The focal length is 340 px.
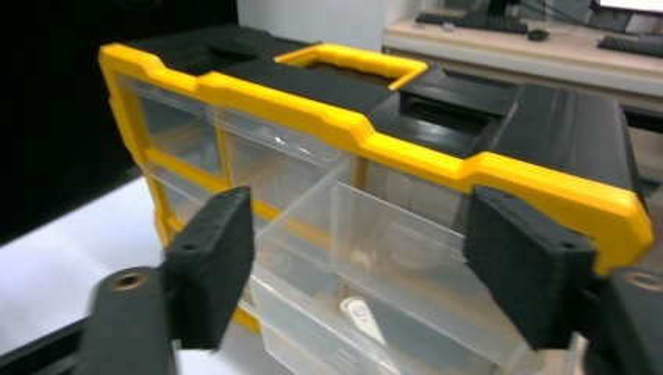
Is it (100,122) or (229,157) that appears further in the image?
(100,122)

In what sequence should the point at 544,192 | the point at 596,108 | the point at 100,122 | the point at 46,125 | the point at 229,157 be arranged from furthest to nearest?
the point at 100,122, the point at 46,125, the point at 229,157, the point at 596,108, the point at 544,192

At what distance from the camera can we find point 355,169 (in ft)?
0.658

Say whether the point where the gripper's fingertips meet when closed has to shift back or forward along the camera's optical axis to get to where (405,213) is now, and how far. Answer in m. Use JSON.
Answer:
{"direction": "forward", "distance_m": 0.054}

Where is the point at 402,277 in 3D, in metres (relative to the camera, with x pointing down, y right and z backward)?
(0.051, 0.040, -0.190)

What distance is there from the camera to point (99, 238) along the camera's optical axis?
1.768 ft

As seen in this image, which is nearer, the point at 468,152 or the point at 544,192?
the point at 544,192

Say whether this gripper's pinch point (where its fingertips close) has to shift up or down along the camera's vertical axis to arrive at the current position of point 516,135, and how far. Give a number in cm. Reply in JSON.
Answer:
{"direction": "up", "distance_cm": 3.4}

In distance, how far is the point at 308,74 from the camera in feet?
0.820

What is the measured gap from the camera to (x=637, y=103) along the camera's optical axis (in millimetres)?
1030

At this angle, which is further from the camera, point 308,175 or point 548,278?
point 308,175

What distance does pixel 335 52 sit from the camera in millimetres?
315

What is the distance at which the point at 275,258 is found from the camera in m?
0.164

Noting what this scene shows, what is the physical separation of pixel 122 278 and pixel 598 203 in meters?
0.165

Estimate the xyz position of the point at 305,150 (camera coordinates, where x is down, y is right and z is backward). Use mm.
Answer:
(-22, -15, -208)

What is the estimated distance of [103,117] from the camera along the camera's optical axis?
1.292 m

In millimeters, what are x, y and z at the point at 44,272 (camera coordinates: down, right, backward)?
(122, -409, -482)

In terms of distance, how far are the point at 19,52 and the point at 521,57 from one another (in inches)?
61.25

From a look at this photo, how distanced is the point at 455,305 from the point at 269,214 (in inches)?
6.29

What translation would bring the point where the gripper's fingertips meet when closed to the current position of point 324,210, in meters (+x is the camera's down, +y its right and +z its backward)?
(0.006, -0.012, -0.072)

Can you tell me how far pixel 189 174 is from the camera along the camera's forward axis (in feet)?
1.061

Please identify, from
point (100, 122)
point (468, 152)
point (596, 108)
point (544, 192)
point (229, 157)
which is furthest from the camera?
point (100, 122)

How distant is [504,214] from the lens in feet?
0.276

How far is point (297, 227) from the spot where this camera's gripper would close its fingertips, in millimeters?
62

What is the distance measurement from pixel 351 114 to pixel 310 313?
114 millimetres

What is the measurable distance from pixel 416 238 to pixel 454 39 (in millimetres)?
1219

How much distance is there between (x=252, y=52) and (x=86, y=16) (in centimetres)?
117.8
